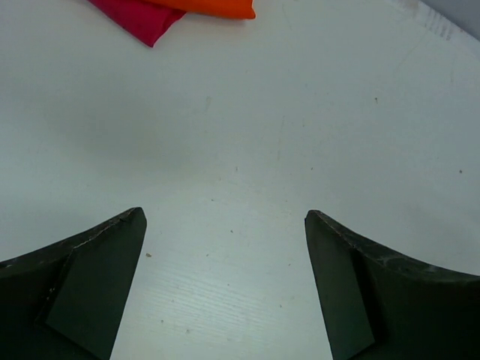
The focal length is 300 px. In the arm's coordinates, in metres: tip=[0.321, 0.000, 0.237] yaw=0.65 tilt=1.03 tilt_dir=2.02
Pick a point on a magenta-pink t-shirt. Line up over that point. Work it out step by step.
Magenta-pink t-shirt: at (139, 16)
Where the gripper would land: (172, 216)
Error right in the image ≈ -0.050 m
Error up in the image ≈ 0.234 m
Image right, in the arm's axes = (cos(yaw), sin(yaw)) = (cos(0.65), sin(0.65)) = (0.796, 0.605)
Image up, in the arm's axes = (-sin(yaw), cos(yaw)) = (-0.605, 0.796)
Move = error right · image right + error up · image up = -0.050 · (0.796, 0.605) + 0.234 · (-0.605, 0.796) = (-0.181, 0.156) m
New position = tip + move = (0.321, 0.000) + (-0.181, 0.156) = (0.140, 0.156) m
Length of the move = √((-0.181)² + 0.156²) = 0.239 m
Lined up to begin with (within 0.02 m)? 0.239 ≥ 0.02, so no
